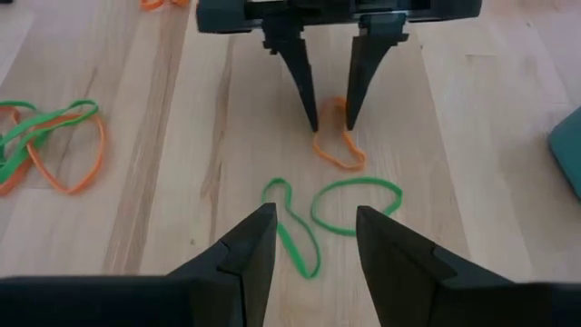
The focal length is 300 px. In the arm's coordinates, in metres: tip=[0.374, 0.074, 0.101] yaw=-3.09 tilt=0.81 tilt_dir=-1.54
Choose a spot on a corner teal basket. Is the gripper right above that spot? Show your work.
Corner teal basket: at (566, 134)
Spot straight below the gripper: (304, 258)
Gap right in the picture ≈ 0.216 m
Gap up in the picture ≈ 0.095 m
Picture right, in the arm's axes = (cos(yaw), sin(yaw)) = (cos(-3.09), sin(-3.09)) = (-0.999, -0.052)
Picture up, in the arm's axes = (-sin(yaw), cos(yaw)) = (0.052, -0.999)
Move = gap right × picture right + gap up × picture up = 0.216 × (-0.999, -0.052) + 0.095 × (0.052, -0.999) = (-0.211, -0.106) m
New position = tip + move = (0.374, 0.074) + (-0.211, -0.106) = (0.163, -0.032) m
Length of the move = √((-0.211)² + (-0.106)²) = 0.236 m
Lined up (within 0.02 m)? 0.236 ≥ 0.02, so no
